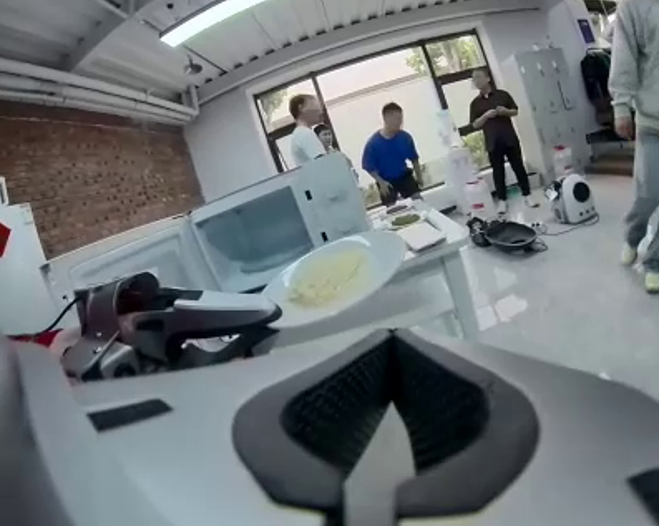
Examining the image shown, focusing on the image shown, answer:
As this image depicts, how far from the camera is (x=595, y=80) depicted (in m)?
1.42

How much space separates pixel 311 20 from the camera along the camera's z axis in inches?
77.95

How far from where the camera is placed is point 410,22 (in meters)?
2.02

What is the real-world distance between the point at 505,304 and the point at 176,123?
154.99 inches

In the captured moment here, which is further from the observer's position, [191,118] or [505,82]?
[191,118]

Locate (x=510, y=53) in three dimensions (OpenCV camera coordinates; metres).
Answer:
(2.205, -2.616, 1.896)

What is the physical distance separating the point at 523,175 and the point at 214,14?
2976 millimetres

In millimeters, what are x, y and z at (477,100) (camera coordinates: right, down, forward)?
(1364, -1528, 1761)

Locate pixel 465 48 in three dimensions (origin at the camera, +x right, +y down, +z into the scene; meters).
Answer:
(1.703, -2.836, 2.210)

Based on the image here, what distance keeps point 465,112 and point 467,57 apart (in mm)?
815

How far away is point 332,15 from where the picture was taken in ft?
6.36

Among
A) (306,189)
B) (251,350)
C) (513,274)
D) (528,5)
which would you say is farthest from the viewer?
(528,5)

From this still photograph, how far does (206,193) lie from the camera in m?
3.29

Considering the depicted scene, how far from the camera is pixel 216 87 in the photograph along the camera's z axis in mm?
2720

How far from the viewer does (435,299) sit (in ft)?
2.06

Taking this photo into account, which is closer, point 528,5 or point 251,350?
point 251,350

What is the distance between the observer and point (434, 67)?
2.41 meters

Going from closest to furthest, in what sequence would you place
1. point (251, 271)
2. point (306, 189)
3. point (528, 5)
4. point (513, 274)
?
point (306, 189)
point (251, 271)
point (513, 274)
point (528, 5)

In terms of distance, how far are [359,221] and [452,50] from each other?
3.55m

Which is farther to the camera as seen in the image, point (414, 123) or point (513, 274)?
point (414, 123)

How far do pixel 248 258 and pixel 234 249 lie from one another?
55 mm

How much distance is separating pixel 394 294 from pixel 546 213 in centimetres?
190.3

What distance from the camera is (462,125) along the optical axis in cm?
260.6
